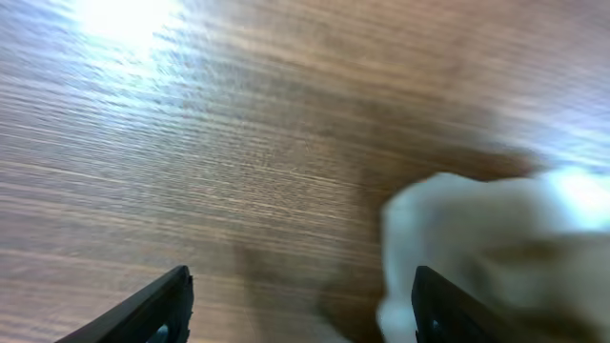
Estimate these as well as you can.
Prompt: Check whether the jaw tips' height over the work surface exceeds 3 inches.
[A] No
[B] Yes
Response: [A]

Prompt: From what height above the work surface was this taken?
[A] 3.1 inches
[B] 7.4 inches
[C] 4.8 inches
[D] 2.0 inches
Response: [C]

